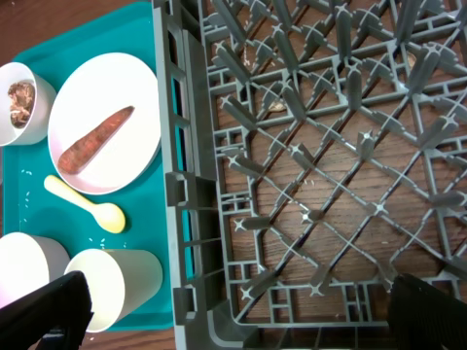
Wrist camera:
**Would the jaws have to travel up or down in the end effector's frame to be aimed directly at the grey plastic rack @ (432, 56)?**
Move up.

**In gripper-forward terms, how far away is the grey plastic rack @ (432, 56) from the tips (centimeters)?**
16.6 cm along the approach axis.

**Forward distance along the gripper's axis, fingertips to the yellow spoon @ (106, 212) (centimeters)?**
26.3 cm forward.

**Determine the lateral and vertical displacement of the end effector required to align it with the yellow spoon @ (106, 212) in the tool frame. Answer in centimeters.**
The gripper should go 16.6 cm left and 13.5 cm down.

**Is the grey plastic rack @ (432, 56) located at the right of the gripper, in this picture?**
yes

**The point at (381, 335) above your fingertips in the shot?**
No.

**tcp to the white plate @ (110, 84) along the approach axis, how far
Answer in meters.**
Around 0.359 m to go.

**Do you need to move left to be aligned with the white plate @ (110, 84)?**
yes

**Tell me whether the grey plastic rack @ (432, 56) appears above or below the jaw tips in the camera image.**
The grey plastic rack @ (432, 56) appears above the jaw tips in the camera image.

